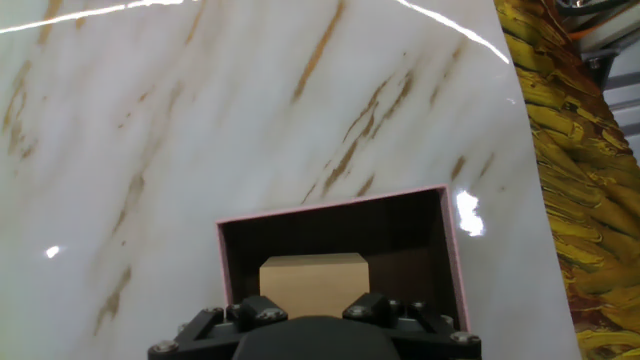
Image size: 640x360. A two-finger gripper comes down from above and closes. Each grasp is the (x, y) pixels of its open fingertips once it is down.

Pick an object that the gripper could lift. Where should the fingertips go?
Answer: [[327, 185], [332, 221]]

